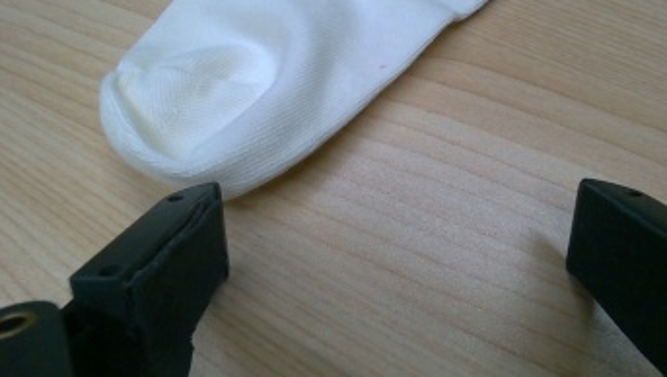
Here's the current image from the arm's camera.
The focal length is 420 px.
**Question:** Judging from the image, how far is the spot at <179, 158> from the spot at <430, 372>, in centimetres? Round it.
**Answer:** ~8 cm.

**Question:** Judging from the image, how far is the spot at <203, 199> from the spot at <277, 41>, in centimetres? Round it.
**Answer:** ~6 cm.

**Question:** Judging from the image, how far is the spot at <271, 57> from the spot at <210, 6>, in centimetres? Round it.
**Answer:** ~3 cm.

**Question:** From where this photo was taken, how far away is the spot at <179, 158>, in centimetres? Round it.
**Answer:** ~11 cm.

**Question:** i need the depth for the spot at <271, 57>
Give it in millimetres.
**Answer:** ~125 mm.

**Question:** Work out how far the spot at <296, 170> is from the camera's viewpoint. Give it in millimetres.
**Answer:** ~115 mm.

